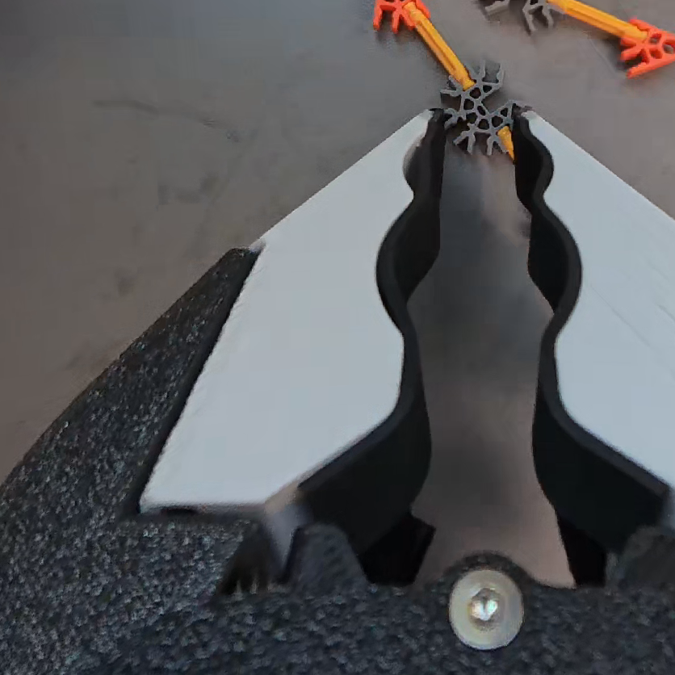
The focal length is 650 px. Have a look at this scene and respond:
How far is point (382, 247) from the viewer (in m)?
0.096

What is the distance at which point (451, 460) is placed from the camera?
0.519 ft

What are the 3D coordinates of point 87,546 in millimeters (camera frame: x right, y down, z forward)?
(-21, 17, 72)

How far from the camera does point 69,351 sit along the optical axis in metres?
0.173

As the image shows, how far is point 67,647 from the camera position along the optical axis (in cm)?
6.6

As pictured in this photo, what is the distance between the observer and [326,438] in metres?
0.075

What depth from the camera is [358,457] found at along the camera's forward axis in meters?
0.073

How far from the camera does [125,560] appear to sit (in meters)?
0.070

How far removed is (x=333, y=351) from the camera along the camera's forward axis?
84 mm

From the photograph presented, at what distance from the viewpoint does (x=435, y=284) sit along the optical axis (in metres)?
0.154
